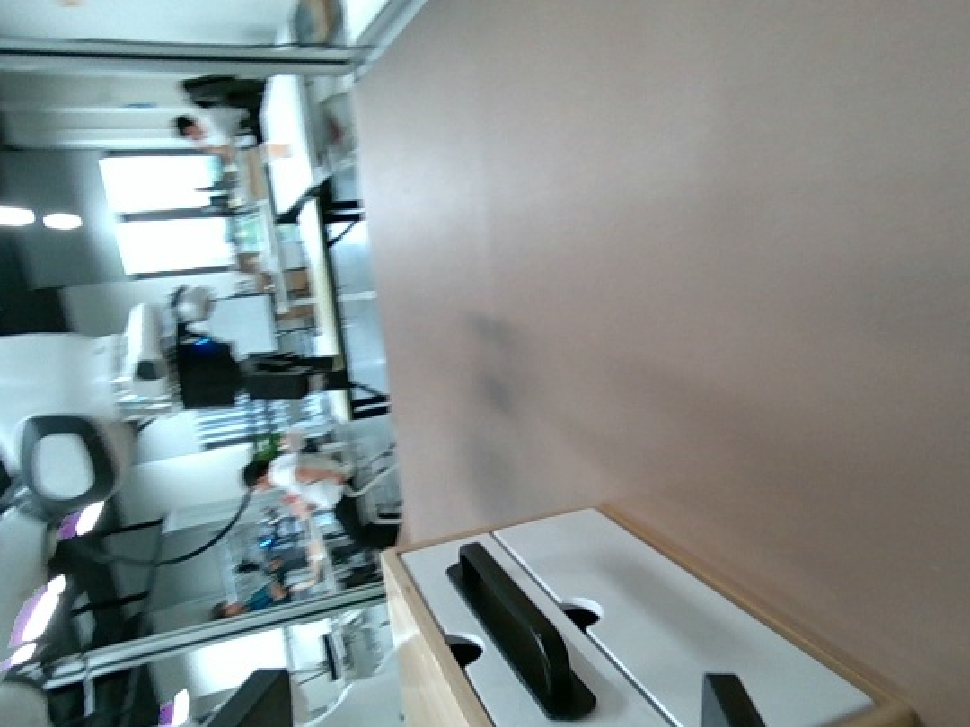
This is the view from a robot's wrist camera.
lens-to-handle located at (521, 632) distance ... 41.1 centimetres
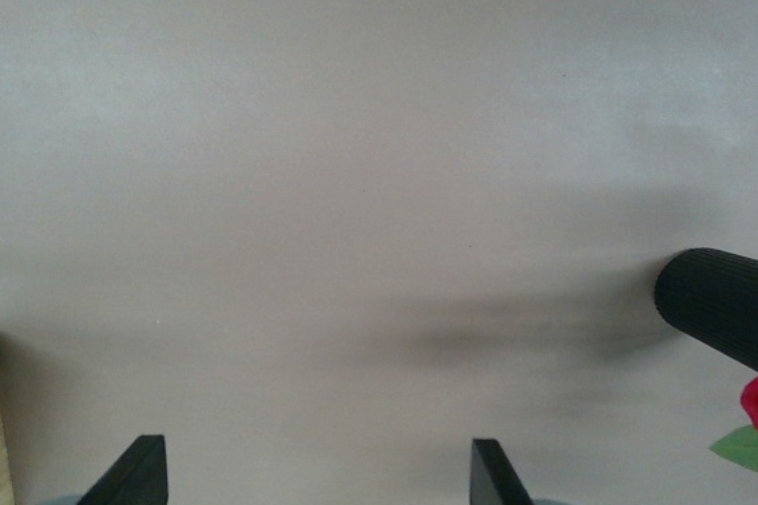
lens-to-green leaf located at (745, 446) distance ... 40.7 centimetres
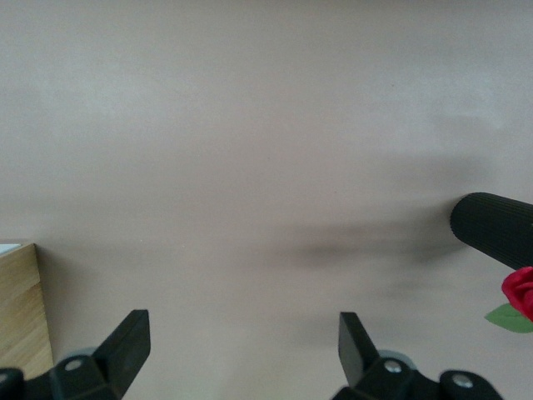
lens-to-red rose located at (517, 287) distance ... 24.5 centimetres
